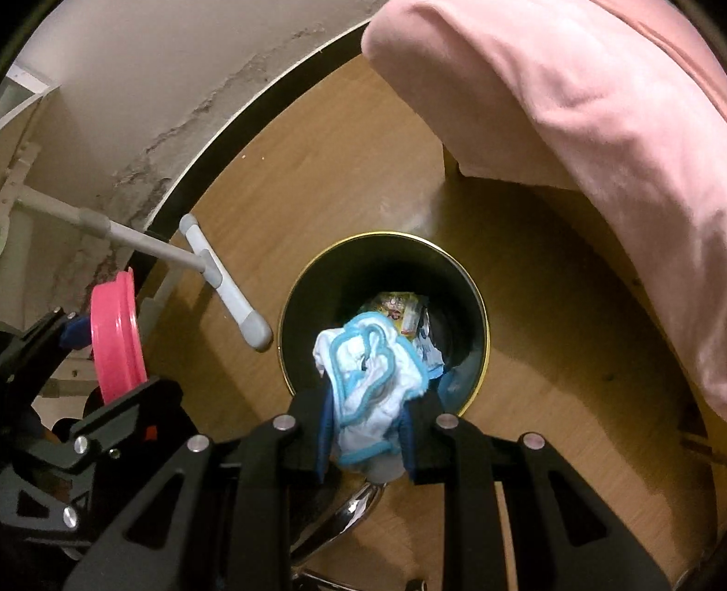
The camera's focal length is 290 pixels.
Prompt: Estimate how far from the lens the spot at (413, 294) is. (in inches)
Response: approx. 18.6 in

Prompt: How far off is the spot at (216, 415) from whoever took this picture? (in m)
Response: approx. 0.639 m

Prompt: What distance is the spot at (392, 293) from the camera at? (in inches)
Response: approx. 18.9 in

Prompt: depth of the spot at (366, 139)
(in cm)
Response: approx. 65.9 cm

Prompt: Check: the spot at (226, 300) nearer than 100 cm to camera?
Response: yes

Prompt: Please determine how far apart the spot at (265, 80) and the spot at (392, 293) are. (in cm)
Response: approx. 77.8 cm

